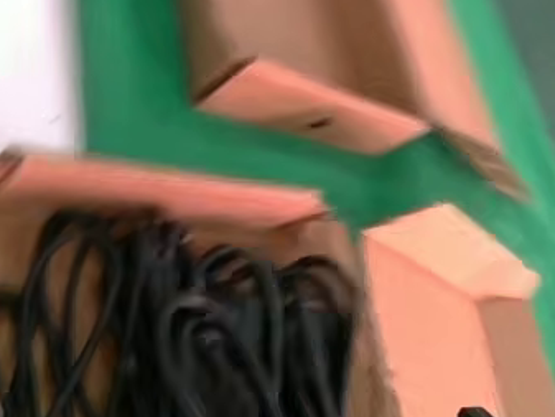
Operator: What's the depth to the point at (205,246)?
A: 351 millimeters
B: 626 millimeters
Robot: A: 351 millimeters
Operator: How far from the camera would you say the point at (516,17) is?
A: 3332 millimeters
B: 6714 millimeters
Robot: A: 3332 millimeters
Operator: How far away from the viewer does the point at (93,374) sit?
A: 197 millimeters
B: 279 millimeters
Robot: B: 279 millimeters
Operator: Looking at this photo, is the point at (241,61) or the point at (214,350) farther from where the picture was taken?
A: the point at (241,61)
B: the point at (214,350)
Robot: A: the point at (241,61)
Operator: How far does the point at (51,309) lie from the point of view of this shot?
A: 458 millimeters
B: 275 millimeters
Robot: B: 275 millimeters
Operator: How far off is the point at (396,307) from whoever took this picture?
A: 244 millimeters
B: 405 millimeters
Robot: B: 405 millimeters
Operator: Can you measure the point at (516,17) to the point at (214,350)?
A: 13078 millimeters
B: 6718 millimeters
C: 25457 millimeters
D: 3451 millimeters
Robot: D: 3451 millimeters
